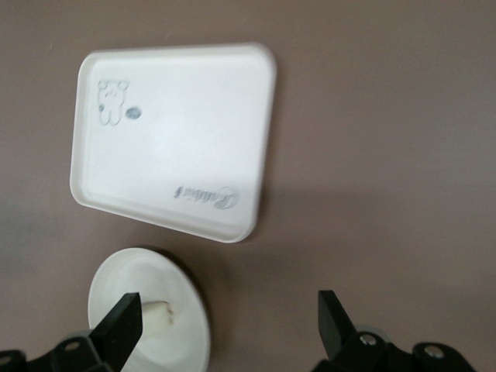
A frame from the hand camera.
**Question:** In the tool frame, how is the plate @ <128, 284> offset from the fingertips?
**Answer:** 0.16 meters left, 0.10 meters down, 0.24 meters forward.

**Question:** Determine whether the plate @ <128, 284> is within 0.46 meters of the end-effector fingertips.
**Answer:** Yes.

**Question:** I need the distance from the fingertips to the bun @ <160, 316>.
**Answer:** 0.26 meters.

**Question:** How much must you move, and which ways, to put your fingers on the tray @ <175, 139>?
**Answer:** 0.08 meters left, 0.09 meters up, 0.23 meters forward.

